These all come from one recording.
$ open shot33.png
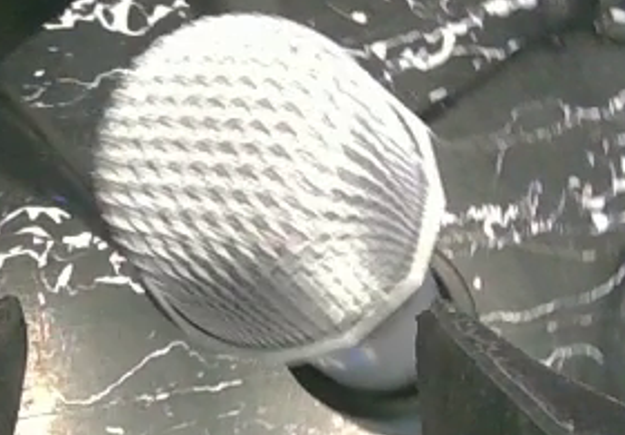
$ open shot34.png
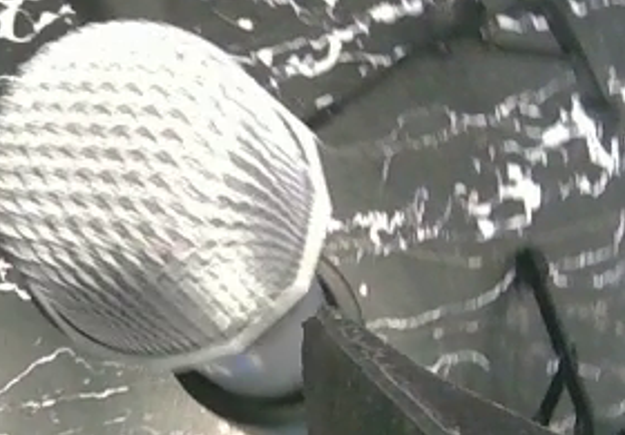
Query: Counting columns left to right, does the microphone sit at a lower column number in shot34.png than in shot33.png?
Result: yes
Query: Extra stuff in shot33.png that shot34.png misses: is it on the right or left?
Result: left
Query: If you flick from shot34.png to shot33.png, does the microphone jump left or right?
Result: right
